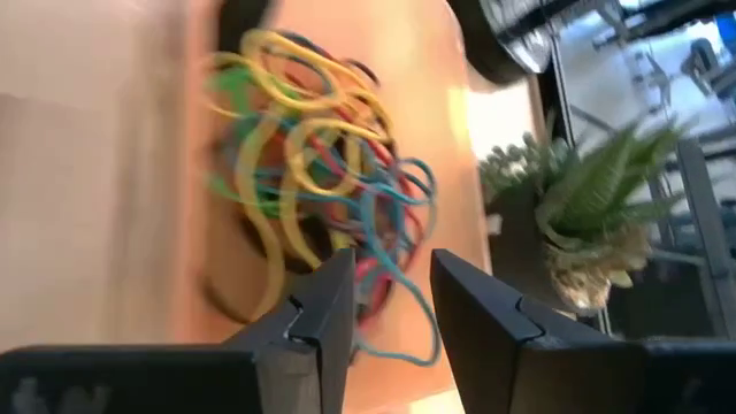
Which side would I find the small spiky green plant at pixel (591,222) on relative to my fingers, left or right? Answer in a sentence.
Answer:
With the gripper as reference, the small spiky green plant at pixel (591,222) sits to the right.
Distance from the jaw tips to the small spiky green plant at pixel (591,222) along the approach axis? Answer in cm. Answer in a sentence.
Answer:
The along-axis distance from the fingertips to the small spiky green plant at pixel (591,222) works out to 9.4 cm.
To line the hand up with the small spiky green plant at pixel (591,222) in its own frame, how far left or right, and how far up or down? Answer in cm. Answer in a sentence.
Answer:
In the end effector's frame, pointing the fingers straight at the small spiky green plant at pixel (591,222) calls for a shift of 11.4 cm to the right and 2.6 cm down.
